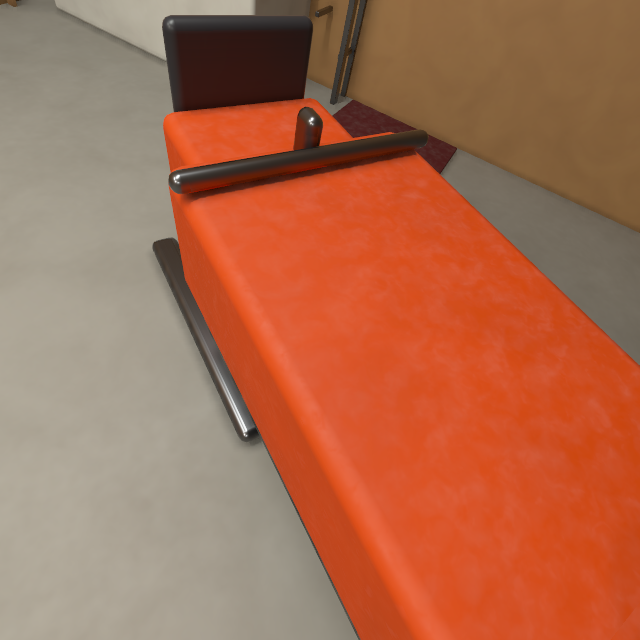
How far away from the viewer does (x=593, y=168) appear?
2.522 meters

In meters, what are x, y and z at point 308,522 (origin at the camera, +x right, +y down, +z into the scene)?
(-0.025, 0.435, 0.811)

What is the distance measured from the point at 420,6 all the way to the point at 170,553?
3.168 meters

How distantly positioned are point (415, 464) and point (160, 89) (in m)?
2.969

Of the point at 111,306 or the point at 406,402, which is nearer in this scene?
the point at 406,402

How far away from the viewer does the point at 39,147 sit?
80.97 inches

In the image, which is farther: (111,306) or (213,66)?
(111,306)

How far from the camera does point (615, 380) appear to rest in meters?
0.754

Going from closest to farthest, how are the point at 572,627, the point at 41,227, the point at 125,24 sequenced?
1. the point at 572,627
2. the point at 41,227
3. the point at 125,24

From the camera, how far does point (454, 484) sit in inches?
22.87

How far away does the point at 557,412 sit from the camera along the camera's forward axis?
2.256ft

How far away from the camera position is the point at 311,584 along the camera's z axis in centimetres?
117.4

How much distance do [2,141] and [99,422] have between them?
176.4 cm

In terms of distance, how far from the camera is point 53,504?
1172mm

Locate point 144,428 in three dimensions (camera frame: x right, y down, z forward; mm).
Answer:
(-625, 386, 1344)

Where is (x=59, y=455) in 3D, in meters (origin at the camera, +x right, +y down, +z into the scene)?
(-0.863, 0.449, 1.250)

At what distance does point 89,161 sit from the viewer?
2065mm

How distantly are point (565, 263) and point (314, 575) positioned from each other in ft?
7.232

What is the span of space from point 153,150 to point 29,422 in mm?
1631

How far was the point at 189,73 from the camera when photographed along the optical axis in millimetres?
1058

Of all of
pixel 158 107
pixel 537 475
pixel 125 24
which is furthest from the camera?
pixel 125 24

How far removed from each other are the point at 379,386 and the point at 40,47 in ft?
11.394
